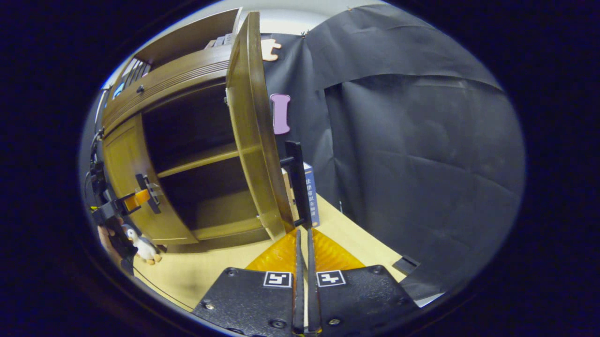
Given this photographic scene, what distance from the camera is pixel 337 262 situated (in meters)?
0.07

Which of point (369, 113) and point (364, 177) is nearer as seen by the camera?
point (369, 113)

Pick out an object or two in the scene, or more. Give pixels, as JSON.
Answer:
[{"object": "blue book", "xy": [311, 196]}]

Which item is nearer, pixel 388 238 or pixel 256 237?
pixel 256 237

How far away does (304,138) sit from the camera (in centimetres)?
101.1

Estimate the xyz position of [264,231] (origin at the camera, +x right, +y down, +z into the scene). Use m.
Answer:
(-0.145, 0.272, 0.544)

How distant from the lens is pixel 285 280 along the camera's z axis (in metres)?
0.06

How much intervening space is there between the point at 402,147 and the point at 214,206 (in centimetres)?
88.5

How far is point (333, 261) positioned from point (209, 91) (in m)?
0.46

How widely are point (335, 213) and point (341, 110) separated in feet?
2.14

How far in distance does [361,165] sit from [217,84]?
768mm

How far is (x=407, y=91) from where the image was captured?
0.39 m

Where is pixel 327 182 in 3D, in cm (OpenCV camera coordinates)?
(21.2, 9.0, 113.4)

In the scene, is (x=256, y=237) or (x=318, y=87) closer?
(x=256, y=237)

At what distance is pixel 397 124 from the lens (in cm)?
50.0

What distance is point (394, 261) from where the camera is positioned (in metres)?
0.30

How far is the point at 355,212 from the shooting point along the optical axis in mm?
962

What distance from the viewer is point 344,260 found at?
77mm
